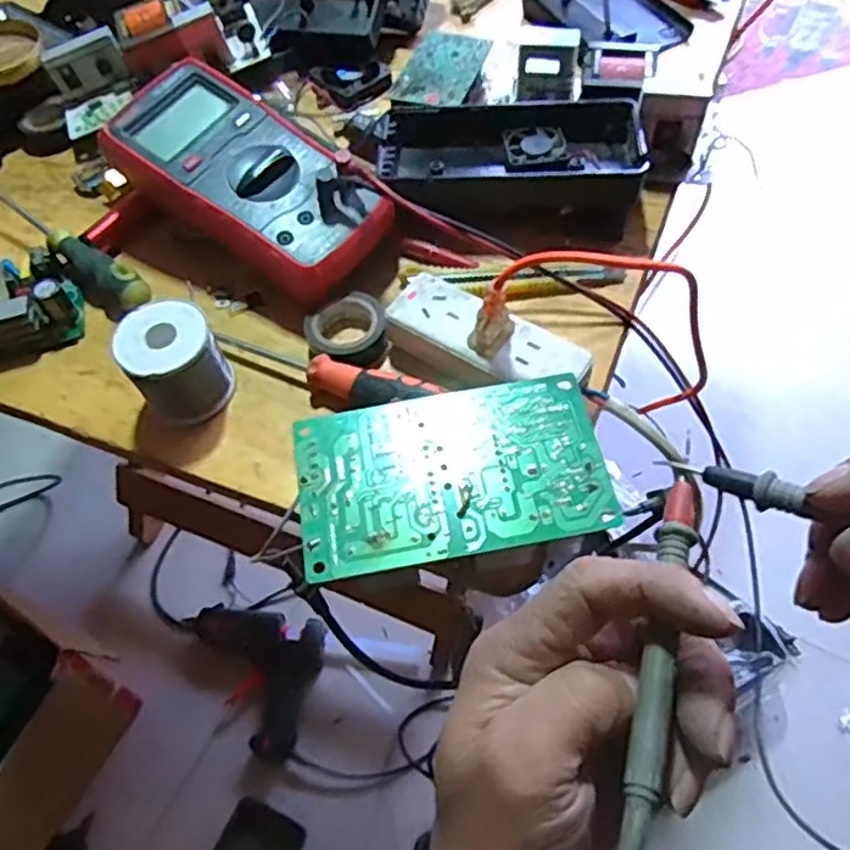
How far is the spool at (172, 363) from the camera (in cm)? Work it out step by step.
Endpoints: (138, 307), (212, 417)
Physical size ≈ 7.7 cm
Apparent size = √((212 - 138)² + (417 - 307)²) = 133 px
Focal length ≈ 730 px
Distance from the camera = focal length · physical size / apparent size = 730 · 7.7 / 133 = 42.3 cm
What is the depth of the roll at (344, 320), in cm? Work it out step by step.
Endpoints: (303, 329), (386, 329)
Physical size ≈ 5.1 cm
Apparent size = 386 - 303 = 83 px
Distance from the camera = focal length · physical size / apparent size = 730 · 5.1 / 83 = 44.9 cm
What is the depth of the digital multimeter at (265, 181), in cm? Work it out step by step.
Endpoints: (131, 100), (364, 261)
Physical size ≈ 18.2 cm
Apparent size = √((364 - 131)² + (261 - 100)²) = 283 px
Distance from the camera = focal length · physical size / apparent size = 730 · 18.2 / 283 = 46.9 cm
